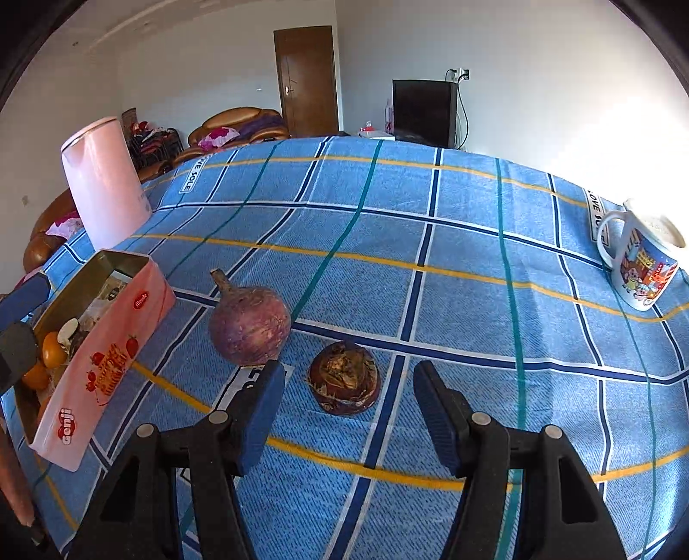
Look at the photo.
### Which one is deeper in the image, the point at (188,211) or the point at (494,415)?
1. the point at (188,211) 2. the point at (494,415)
1

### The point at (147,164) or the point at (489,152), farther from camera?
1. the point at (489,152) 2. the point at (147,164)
2

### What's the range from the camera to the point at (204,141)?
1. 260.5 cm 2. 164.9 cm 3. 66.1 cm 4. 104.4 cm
1

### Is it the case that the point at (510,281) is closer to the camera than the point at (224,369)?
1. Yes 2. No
2

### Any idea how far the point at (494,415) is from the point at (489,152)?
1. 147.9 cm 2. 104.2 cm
1

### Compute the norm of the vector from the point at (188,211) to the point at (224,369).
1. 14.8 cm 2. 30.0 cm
2

